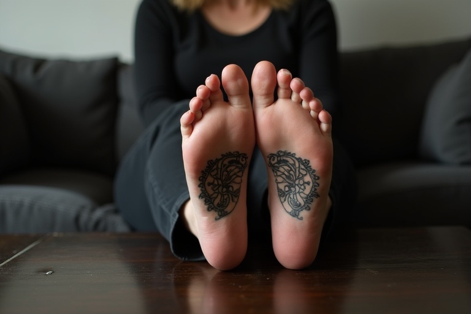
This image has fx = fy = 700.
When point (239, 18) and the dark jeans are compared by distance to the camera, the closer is the dark jeans.
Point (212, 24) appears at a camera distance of 1.63 metres.
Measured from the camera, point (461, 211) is 1.47 metres away.
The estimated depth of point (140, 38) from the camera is 1.60 metres.
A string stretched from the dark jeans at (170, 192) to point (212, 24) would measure 0.63 metres.
